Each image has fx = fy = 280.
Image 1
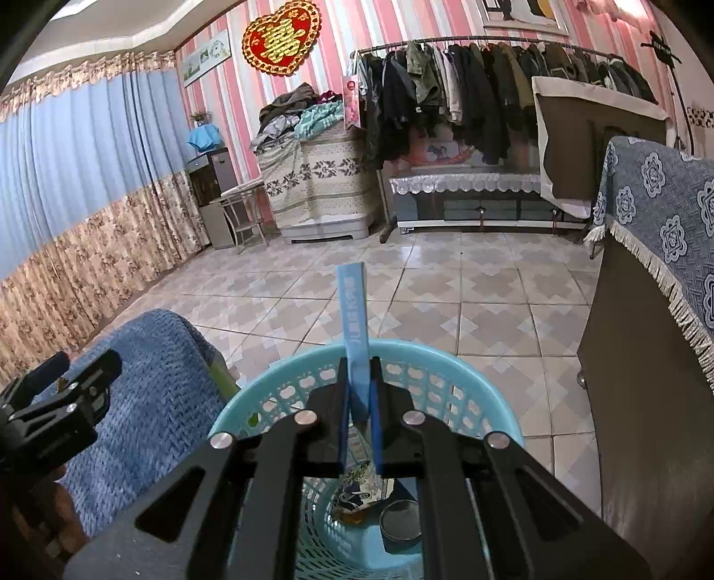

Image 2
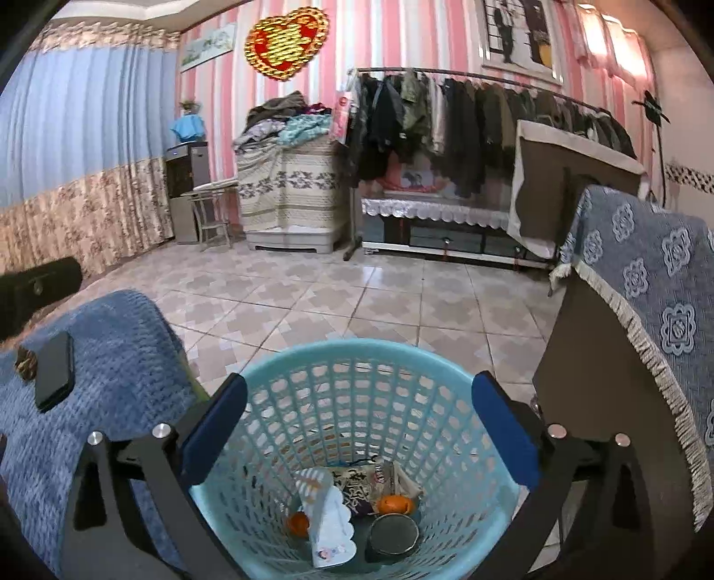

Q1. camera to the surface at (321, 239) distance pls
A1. 1.95 m.

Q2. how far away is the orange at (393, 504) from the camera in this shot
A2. 0.26 m.

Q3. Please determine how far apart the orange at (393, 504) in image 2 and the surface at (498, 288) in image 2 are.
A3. 1.51 m.

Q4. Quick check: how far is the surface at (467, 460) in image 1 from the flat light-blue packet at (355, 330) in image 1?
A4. 0.06 m.

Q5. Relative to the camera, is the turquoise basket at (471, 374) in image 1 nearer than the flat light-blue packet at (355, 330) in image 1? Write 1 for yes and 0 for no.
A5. 0

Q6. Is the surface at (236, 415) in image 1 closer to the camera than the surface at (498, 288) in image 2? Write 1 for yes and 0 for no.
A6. 1

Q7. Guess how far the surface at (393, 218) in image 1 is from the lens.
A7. 2.05 m.

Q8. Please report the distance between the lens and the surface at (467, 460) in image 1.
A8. 0.06 m.

